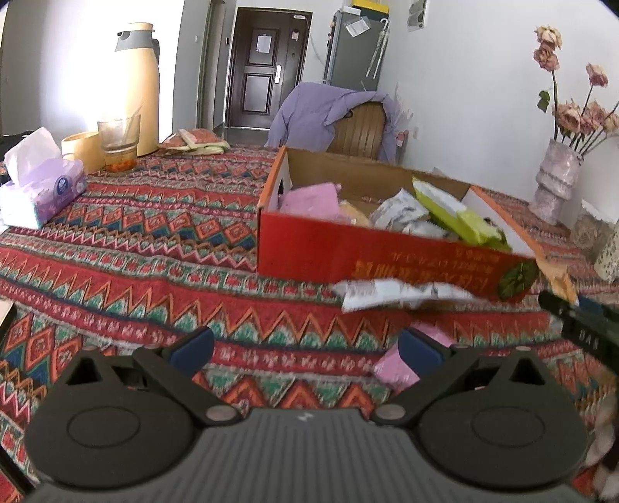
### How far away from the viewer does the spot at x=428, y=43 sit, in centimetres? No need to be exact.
About 150 centimetres.

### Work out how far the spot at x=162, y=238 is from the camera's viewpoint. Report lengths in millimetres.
About 295 millimetres.

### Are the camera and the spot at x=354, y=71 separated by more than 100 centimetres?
Yes.

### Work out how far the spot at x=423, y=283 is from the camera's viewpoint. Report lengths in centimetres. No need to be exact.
About 27 centimetres.

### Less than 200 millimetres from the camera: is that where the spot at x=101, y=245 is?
No.

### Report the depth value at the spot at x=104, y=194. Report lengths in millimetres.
About 364 millimetres.

